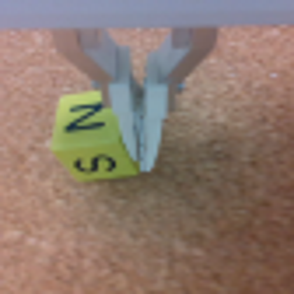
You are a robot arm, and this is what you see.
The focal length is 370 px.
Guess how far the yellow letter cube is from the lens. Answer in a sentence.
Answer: In camera coordinates, the yellow letter cube has a depth of 16.8 cm.
